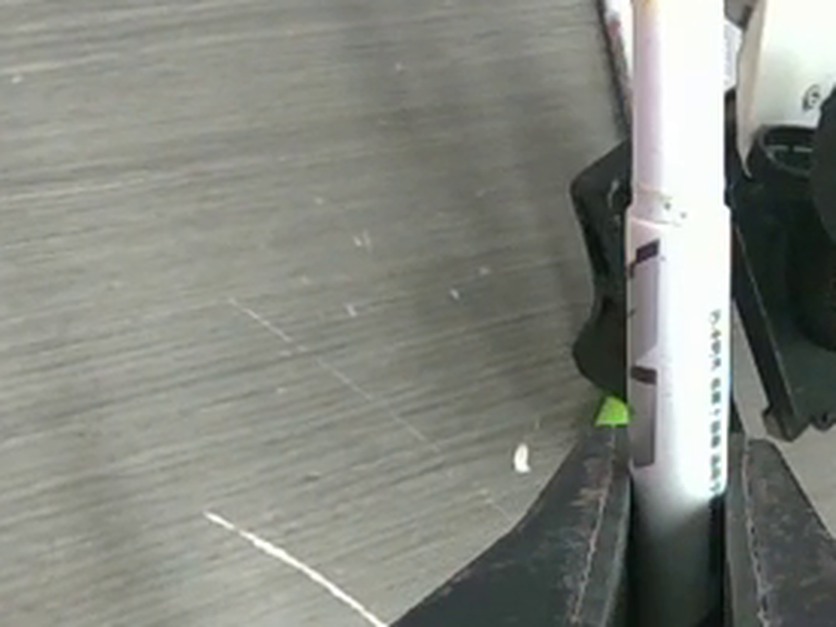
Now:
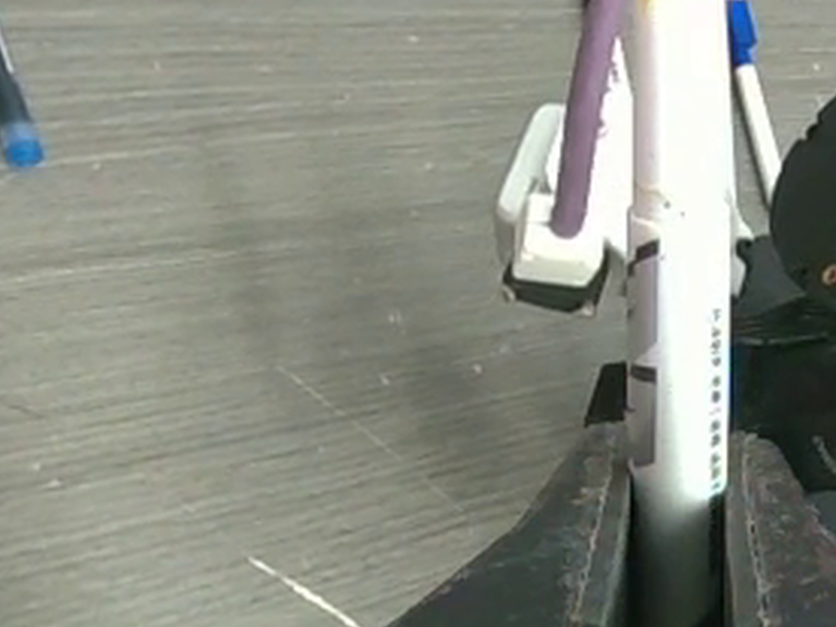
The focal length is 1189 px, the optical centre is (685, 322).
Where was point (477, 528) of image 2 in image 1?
[456, 469]
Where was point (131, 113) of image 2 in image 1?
[55, 17]
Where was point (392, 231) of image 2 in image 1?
[357, 143]
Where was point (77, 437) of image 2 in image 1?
[6, 387]
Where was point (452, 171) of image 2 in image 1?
[426, 71]
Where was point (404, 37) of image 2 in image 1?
out of view
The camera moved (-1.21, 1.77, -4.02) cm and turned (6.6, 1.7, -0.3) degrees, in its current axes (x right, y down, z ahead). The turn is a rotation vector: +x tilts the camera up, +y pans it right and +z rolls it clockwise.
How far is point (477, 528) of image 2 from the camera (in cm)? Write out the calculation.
In image 1: (456, 469)
Lens distortion: small
Corrected for the turn = (456, 469) rotated by (-6.6, -1.7, 0.3) degrees = (413, 611)
Shift in y = 611 - 528 = 83 px
Pixels from centre = 611 - 322 = 289 px
Depth = (focal length × move down - pixels from centre × move ahead) / shift = (1189 × 1.77 - 289 × (-4.02)) / 83 = (2104.53 - (-1161.78)) / 83 = 3266.31 / 83 = 39.4 cm
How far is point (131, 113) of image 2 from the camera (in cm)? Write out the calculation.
In image 1: (55, 17)
Lens distortion: small
Corrected for the turn = (55, 17) rotated by (-6.6, -1.7, 0.3) degrees = (25, 152)
Shift in x = 25 - 131 = -106 px
Pixels from centre = 25 - 685 = -660 px
Depth = (focal length × move right - pixels from centre × move ahead) / shift = (1189 × (-1.21) - (-660) × (-4.02)) / (-106) = (-1438.69 - 2653.2) / (-106) = -4091.89 / (-106) = 38.6 cm
